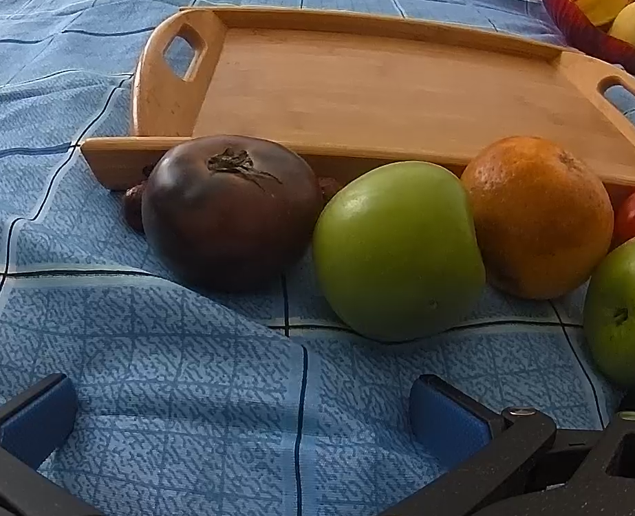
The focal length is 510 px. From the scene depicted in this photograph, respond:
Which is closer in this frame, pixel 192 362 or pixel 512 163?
pixel 192 362

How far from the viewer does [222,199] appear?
0.529 ft

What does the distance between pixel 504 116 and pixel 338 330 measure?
219 millimetres

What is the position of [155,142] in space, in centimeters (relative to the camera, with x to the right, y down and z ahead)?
(-6.9, -5.0, 21.1)

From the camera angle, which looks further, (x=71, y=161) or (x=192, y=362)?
(x=71, y=161)

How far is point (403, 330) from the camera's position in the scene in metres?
0.159

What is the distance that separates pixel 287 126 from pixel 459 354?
0.160 meters

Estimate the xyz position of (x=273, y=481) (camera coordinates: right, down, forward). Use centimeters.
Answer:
(-1.0, 5.9, 12.6)

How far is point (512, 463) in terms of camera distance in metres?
0.077

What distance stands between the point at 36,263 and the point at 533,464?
0.168m

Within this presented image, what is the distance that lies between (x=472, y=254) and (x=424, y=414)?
52mm

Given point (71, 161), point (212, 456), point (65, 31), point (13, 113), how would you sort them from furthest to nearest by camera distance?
point (65, 31) > point (13, 113) > point (71, 161) > point (212, 456)

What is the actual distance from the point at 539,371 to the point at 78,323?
6.17 inches

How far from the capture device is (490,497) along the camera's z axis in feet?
0.229

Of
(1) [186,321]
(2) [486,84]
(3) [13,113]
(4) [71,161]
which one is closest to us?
(1) [186,321]

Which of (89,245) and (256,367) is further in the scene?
(89,245)

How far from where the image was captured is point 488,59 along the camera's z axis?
40.3 centimetres

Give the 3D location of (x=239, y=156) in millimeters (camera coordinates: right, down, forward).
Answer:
(-27, -36, 178)

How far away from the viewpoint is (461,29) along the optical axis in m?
0.414

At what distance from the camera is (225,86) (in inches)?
12.08

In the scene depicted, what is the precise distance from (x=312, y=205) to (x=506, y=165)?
74 mm

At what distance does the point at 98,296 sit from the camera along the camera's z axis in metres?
0.159

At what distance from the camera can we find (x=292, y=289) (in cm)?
18.3
